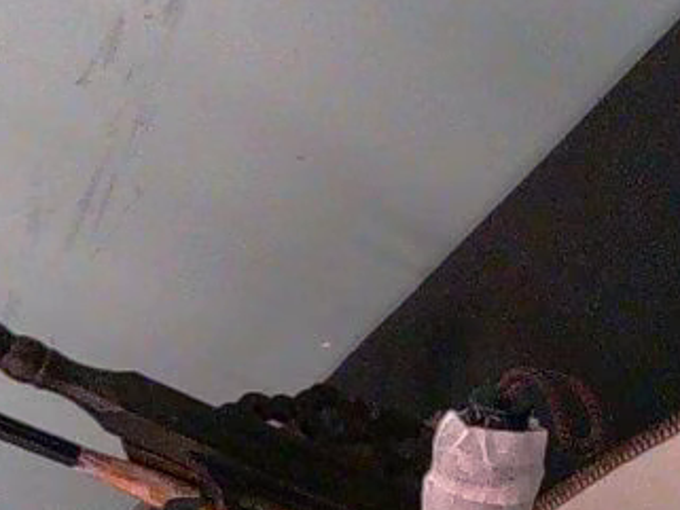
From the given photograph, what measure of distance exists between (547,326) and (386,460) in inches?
3.15

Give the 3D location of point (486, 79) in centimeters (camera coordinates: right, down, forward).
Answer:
(5.9, -7.2, 34.8)

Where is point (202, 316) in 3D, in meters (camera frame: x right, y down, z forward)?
(-0.075, 0.033, 0.449)

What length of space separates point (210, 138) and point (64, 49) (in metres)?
0.073

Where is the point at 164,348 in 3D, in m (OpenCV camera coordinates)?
(-0.100, 0.053, 0.468)

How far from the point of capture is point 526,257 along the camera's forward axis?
34.1cm

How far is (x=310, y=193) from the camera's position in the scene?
390 mm

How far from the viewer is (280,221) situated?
0.402 m

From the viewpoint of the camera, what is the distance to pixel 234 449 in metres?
0.240

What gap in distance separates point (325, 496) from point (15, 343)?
0.332 feet

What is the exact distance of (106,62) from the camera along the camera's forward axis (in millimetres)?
346

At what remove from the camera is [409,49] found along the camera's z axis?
0.340 meters

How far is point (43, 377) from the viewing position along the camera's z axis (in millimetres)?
223

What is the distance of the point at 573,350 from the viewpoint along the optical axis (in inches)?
11.46

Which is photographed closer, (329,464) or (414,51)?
(329,464)

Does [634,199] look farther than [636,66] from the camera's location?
No

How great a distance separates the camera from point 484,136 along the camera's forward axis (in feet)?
1.200

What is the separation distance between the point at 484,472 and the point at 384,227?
0.293 m

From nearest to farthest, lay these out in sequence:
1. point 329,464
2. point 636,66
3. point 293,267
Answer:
point 329,464 < point 636,66 < point 293,267

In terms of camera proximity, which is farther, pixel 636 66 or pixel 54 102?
pixel 54 102

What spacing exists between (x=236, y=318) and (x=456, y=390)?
14.8 centimetres

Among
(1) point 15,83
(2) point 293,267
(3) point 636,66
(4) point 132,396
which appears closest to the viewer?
(4) point 132,396

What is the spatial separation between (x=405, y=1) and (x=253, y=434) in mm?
178
